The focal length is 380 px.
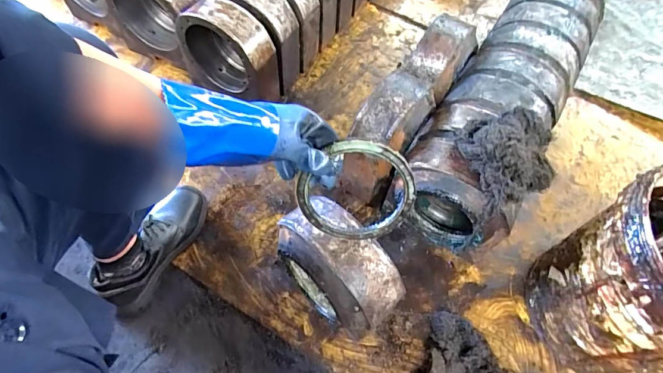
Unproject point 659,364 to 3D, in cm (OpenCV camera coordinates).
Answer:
(46.6, 25.2, 53.4)

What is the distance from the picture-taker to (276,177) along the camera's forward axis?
91.2 cm

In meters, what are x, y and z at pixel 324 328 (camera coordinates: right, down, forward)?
(-0.014, 0.277, 0.750)

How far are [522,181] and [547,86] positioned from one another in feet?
0.880

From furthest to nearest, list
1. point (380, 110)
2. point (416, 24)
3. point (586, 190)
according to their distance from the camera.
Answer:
1. point (416, 24)
2. point (586, 190)
3. point (380, 110)

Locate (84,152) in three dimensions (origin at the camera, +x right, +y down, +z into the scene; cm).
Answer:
(-32.5, -4.4, 51.4)

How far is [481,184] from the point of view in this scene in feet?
2.102

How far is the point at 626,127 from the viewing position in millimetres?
1025

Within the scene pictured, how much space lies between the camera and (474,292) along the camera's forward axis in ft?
2.612

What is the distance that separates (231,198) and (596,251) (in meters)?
0.706

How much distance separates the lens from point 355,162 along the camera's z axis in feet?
2.643

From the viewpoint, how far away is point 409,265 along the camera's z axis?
82.9cm

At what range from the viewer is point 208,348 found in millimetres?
717

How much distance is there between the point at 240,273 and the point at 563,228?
2.381 ft

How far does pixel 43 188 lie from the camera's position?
523 mm

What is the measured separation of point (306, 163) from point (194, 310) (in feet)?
1.470

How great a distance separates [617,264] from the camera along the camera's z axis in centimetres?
54.1

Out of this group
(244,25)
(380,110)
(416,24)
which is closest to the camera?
(380,110)

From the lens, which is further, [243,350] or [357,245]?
[243,350]

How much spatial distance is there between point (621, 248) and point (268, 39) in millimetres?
764

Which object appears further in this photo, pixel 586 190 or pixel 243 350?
pixel 586 190

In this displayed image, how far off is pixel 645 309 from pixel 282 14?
866 mm
